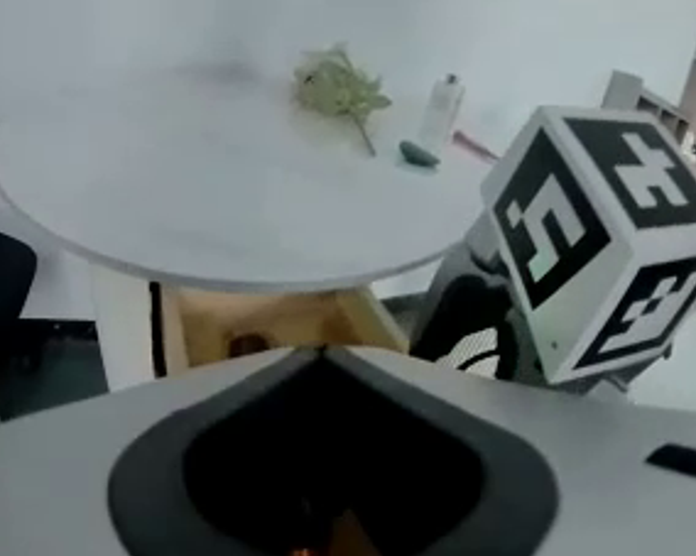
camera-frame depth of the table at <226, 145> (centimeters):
32.9
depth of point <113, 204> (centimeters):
20.8
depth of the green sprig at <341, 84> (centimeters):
51.0
